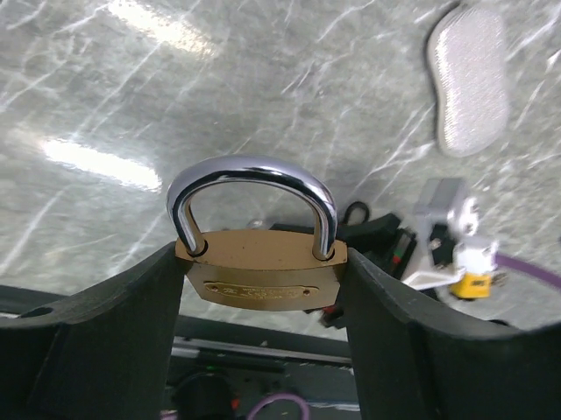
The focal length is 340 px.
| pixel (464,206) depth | 20 cm |
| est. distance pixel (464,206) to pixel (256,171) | 16 cm |
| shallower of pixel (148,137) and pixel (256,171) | pixel (256,171) |
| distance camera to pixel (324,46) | 31 cm |
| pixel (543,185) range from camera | 46 cm |
